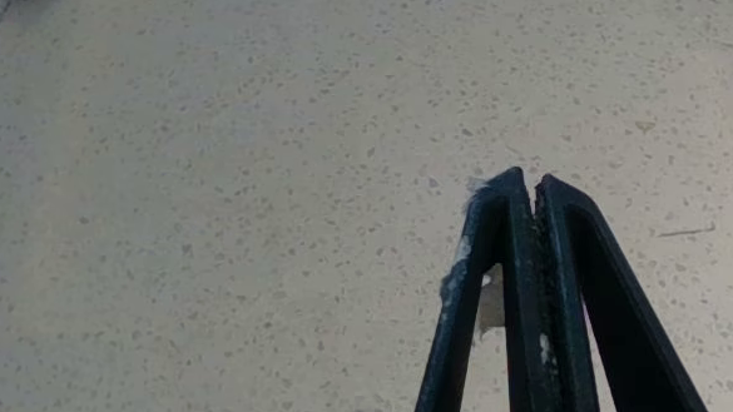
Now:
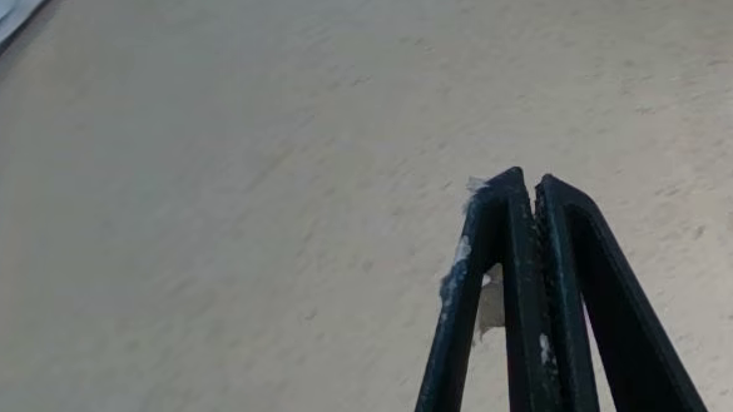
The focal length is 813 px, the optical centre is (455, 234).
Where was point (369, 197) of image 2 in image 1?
[437, 115]
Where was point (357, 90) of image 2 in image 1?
[429, 10]
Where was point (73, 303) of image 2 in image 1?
[129, 201]
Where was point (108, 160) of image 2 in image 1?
[171, 64]
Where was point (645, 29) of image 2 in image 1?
out of view
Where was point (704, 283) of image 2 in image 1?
out of view
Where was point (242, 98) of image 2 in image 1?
[311, 11]
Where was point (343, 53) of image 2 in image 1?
out of view
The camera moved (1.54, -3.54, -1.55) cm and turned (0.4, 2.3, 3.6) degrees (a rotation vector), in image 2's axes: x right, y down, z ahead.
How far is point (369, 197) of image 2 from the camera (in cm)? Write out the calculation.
Same point in image 1: (437, 115)
Lens distortion: small
Without the rotation = (437, 115) rotated by (-0.4, -2.3, -3.6) degrees = (397, 123)
Shift in y = 123 - 197 = -74 px
Pixels from centre = 123 - 234 = -111 px
Depth = (focal length * move down - pixels from centre * move ahead) / shift = (813 * (-3.54) - (-111) * (-1.55)) / (-74) = (-2878.02 - 172.05) / (-74) = -3050.07 / (-74) = 41.2 cm
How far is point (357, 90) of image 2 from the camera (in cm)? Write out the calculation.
Same point in image 1: (429, 10)
Lens distortion: small
Without the rotation = (429, 10) rotated by (-0.4, -2.3, -3.6) degrees = (383, 19)
Shift in y = 19 - 90 = -71 px
Pixels from centre = 19 - 234 = -215 px
Depth = (focal length * move down - pixels from centre * move ahead) / shift = (813 * (-3.54) - (-215) * (-1.55)) / (-71) = (-2878.02 - 333.25) / (-71) = -3211.27 / (-71) = 45.2 cm
